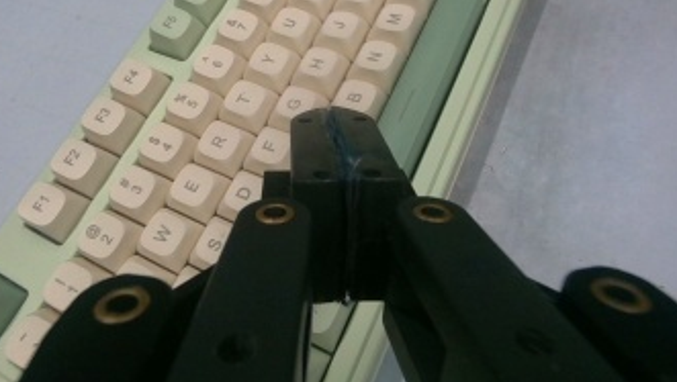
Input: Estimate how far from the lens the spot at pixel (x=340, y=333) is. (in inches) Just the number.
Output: 5
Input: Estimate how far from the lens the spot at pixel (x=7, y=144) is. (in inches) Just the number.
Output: 8
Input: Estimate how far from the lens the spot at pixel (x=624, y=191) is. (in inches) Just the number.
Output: 6
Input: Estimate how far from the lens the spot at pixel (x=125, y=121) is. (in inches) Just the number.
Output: 6
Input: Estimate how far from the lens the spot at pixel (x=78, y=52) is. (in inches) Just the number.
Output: 9
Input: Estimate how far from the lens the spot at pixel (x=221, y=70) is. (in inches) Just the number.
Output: 6
